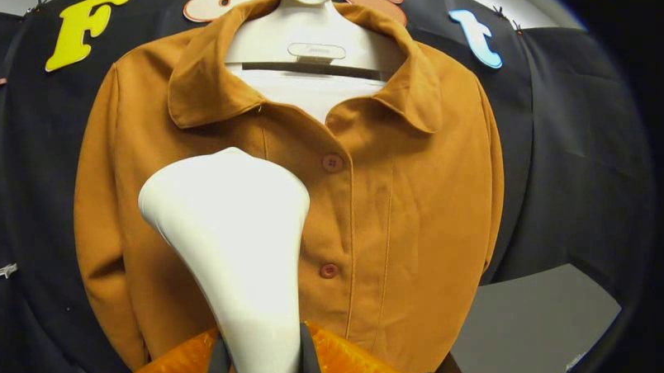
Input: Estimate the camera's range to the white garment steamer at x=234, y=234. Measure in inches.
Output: Roughly 4.3 inches
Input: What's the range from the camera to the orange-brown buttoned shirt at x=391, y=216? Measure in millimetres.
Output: Roughly 220 millimetres
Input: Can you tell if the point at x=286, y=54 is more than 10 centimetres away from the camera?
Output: Yes
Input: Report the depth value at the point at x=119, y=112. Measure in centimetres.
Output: Roughly 15.5 centimetres
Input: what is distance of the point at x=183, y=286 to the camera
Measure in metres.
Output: Roughly 0.169 metres
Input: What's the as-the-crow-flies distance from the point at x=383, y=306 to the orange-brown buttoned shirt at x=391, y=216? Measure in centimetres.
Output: Roughly 9.9 centimetres
